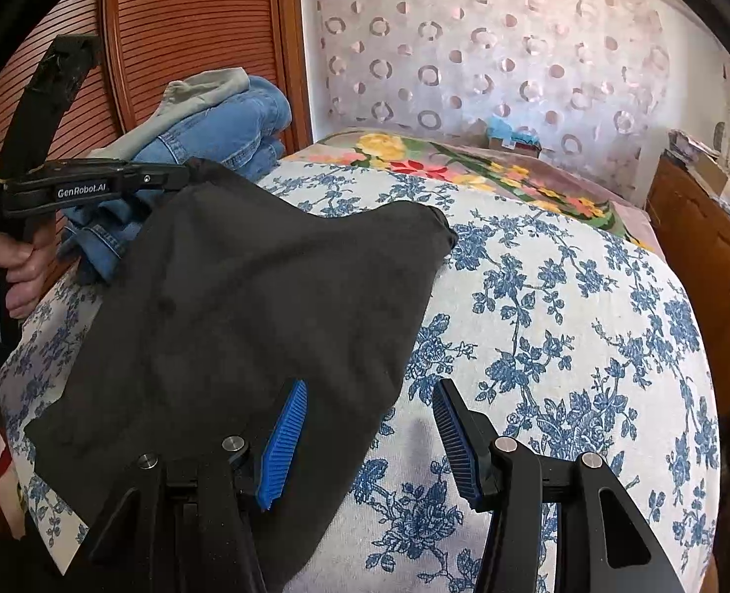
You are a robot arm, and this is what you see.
The spot at <616, 371> or the spot at <451, 504>, farther from camera?
the spot at <616, 371>
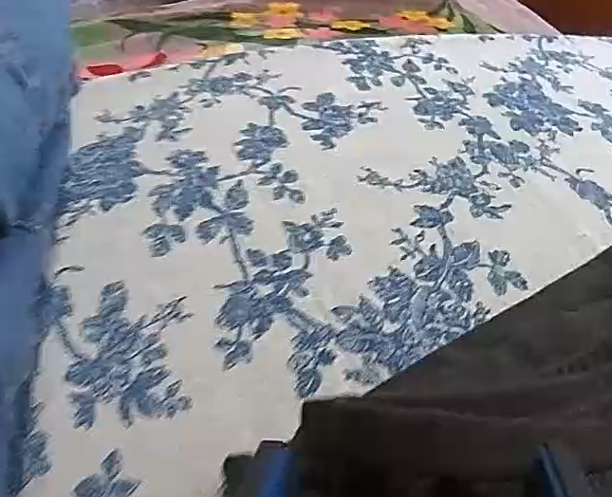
The spot at <345, 145> or the spot at <503, 358>, farther from camera?
the spot at <345, 145>
